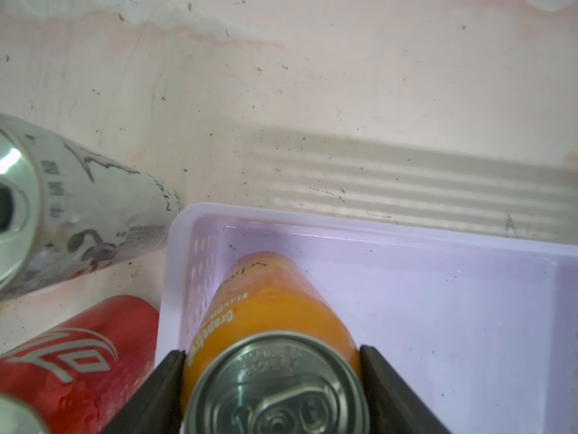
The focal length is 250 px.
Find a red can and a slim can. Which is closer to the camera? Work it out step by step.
Red can: pixel (41, 399), depth ~ 10.4 cm
Slim can: pixel (272, 392), depth ~ 7.8 cm
Comparison: 7.8 < 10.4
Answer: slim can
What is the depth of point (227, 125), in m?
0.218
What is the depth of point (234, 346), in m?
0.077
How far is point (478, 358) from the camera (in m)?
0.230
